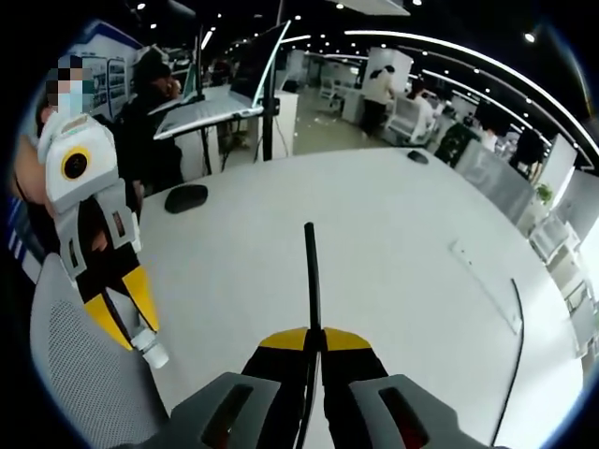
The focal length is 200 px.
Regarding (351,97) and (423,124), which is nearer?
(423,124)

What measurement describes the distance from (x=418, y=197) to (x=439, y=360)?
1.387ft

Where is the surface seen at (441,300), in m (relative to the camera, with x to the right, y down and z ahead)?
(0.228, 0.117, 0.271)

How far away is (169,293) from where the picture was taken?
225 millimetres

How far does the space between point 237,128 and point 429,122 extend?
2622 millimetres

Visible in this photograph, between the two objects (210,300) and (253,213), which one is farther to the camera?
(253,213)

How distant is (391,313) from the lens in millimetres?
252

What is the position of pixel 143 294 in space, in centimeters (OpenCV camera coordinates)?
(-11.9, 4.4, 10.1)

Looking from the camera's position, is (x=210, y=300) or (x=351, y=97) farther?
(x=351, y=97)

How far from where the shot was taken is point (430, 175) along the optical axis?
2.040 feet

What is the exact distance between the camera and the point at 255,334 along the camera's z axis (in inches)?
8.41

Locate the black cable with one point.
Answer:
(311, 267)

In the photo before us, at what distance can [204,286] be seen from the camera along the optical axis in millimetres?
245

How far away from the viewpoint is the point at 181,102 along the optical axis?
2.540 ft

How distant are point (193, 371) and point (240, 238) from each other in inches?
8.58

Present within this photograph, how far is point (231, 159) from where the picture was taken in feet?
6.384

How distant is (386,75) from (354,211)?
133.28 inches

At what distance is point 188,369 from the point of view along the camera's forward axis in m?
0.163
